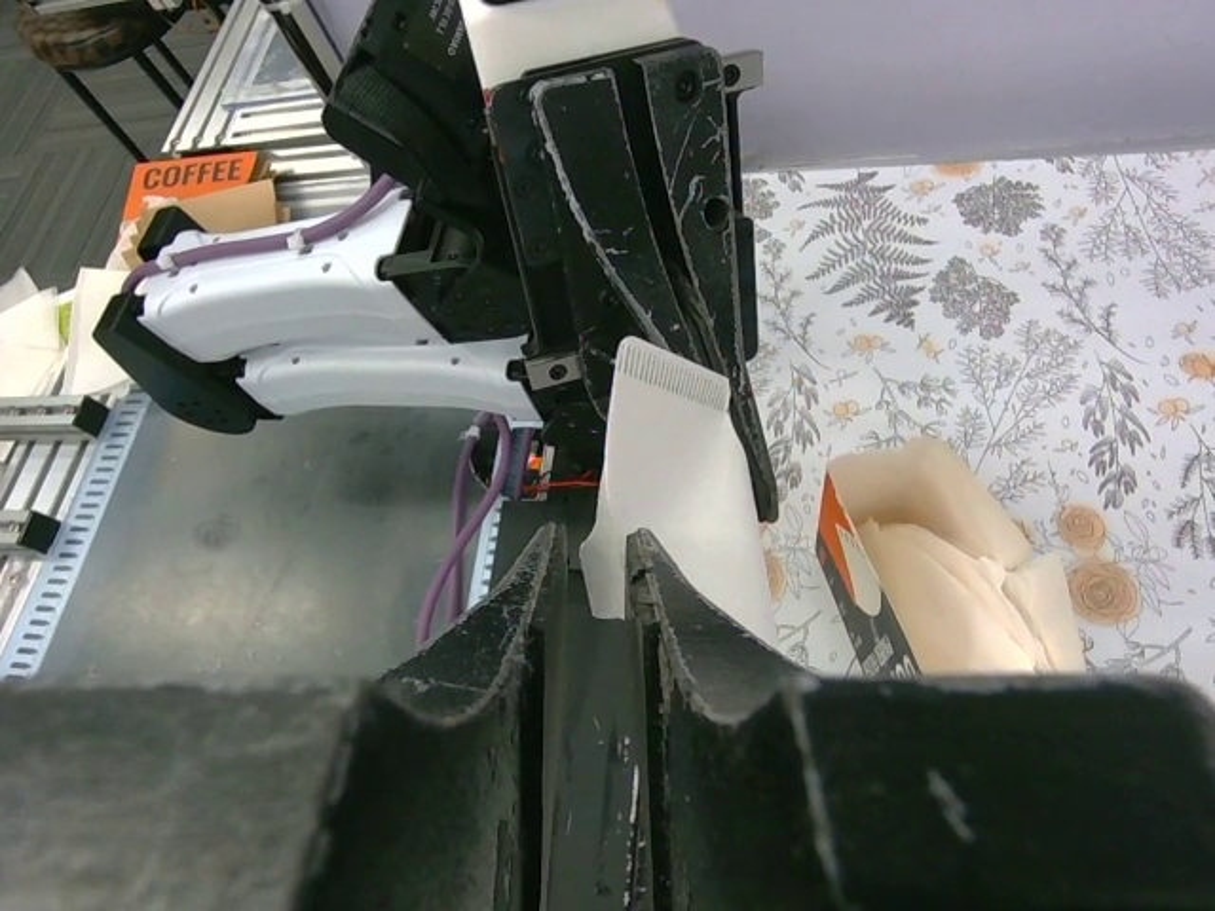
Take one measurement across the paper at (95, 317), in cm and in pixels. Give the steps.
Actual span ≈ 10.8 cm
Endpoints: (95, 270), (95, 391)
Span in pixels = 391 - 270 = 121 px
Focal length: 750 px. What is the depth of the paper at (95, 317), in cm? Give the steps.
Distance from the camera = focal length * actual span / span in pixels = 750 * 10.8 / 121 = 66.9 cm
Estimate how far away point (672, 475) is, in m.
0.167
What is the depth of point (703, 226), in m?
0.196
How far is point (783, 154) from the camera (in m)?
0.678
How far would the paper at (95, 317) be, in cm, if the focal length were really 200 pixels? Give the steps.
Distance from the camera = focal length * actual span / span in pixels = 200 * 10.8 / 121 = 17.9 cm
